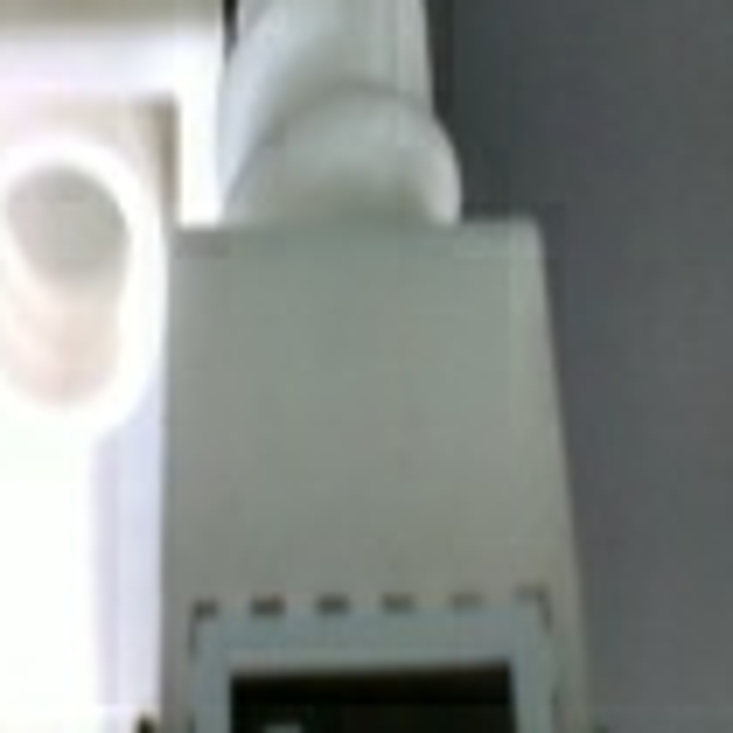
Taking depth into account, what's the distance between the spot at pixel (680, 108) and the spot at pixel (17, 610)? approx. 14.2 centimetres
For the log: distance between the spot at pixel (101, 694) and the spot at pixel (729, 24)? approx. 14.5 centimetres
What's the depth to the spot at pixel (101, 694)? approx. 22.6 centimetres
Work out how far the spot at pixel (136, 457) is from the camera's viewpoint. approx. 21.3 centimetres
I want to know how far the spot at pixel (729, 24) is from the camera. approx. 21.5 centimetres
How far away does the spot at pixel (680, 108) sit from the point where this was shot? approx. 21.8 centimetres
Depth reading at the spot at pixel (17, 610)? approx. 21.7 centimetres
